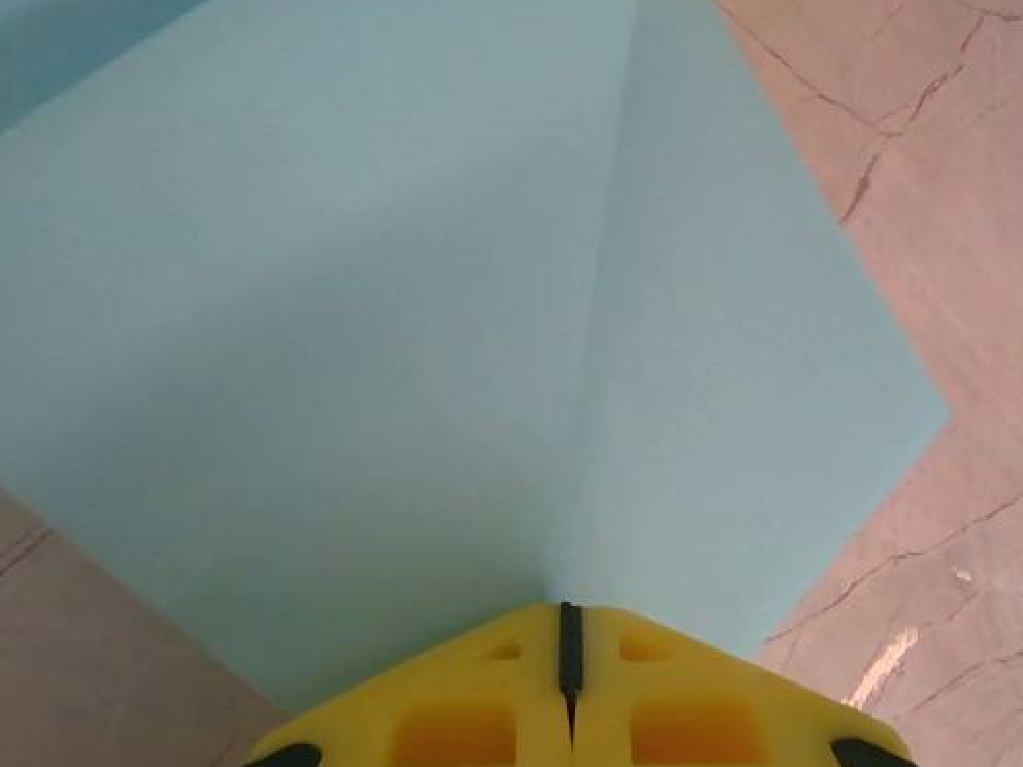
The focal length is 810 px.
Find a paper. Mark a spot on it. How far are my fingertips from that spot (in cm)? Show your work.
Where the fingertips would meet: pixel (572, 655), depth ≈ 9.3 cm
Paper: pixel (314, 310), depth ≈ 8.4 cm
Ahead = object depth − fingertip depth = 8.4 − 9.3 = -0.9 cm
Right of the fingertips ≈ -2.7 cm
Down from the fingertips ≈ -3.9 cm
Total distance = √(ahead² + right² + down²) = √((-0.9)² + (-2.7)² + (-3.9)²) = 4.8 cm
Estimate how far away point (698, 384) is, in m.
0.11
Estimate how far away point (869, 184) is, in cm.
12.3
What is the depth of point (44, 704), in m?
0.07
